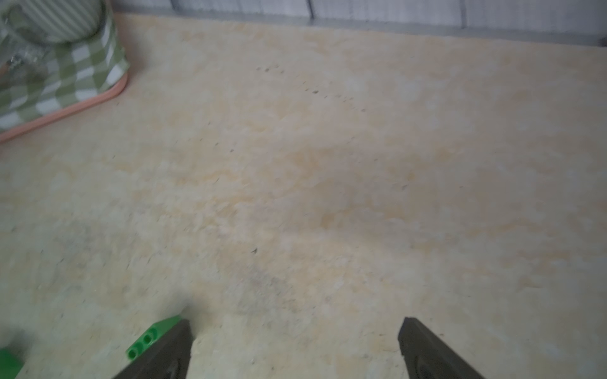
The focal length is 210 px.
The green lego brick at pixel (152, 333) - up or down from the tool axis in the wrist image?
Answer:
down
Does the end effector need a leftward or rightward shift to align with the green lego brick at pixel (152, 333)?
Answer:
left
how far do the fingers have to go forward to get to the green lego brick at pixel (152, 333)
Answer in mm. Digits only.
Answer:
58
